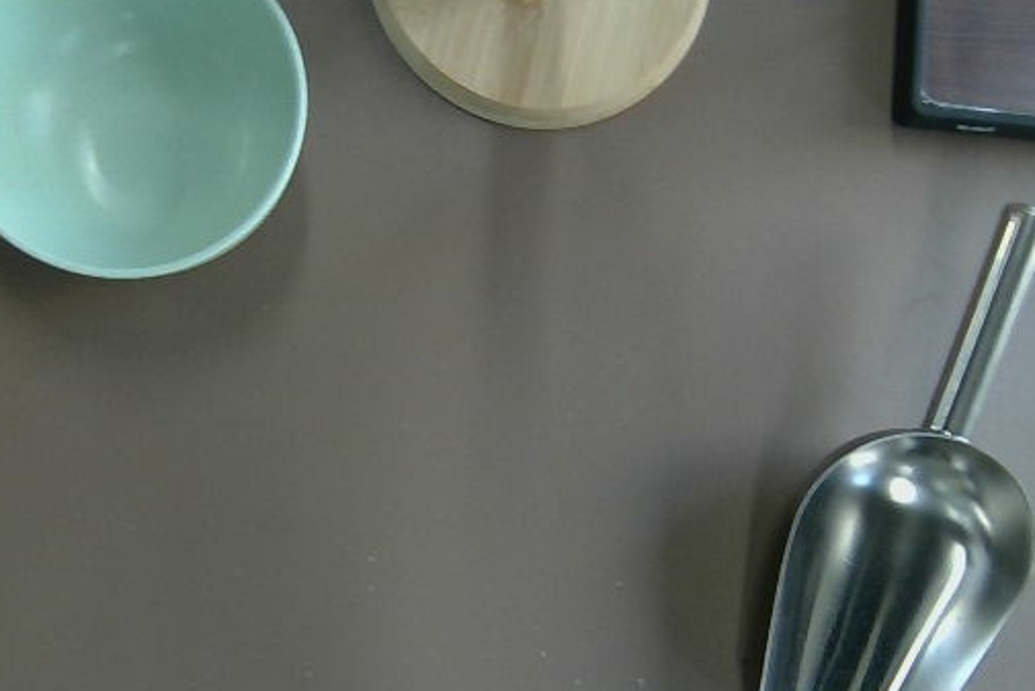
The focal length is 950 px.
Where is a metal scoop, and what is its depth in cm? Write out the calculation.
Location: (906, 560)
Edges: (854, 447), (1034, 545)
Span in the image = √((1034 − 854)² + (545 − 447)²) = 205 px
True span ≈ 8.3 cm
Distance = focal length × true span ÷ span in the image = 950 × 8.3 ÷ 205 = 38.5 cm
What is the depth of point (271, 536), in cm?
39.8
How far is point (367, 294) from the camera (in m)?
0.40
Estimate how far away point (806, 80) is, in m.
0.42
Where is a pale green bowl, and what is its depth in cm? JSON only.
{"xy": [123, 97], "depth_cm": 39.1}
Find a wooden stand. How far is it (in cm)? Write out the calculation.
Location: (537, 25)
Edges: (386, 26), (697, 26)
Span in the image = 697 − 386 = 311 px
True span ≈ 13.4 cm
Distance = focal length × true span ÷ span in the image = 950 × 13.4 ÷ 311 = 40.9 cm
